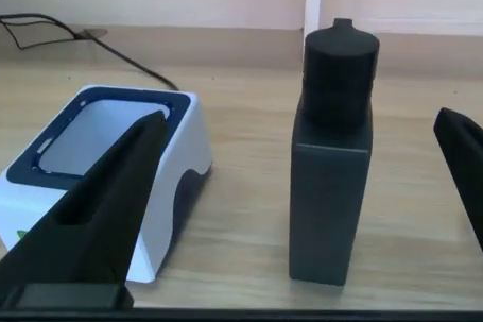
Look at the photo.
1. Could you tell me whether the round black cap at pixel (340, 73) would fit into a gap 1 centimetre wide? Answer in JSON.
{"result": false}
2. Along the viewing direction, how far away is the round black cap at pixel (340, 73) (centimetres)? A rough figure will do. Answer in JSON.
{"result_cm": 13}
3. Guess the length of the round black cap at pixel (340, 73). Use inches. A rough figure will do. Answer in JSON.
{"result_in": 2}
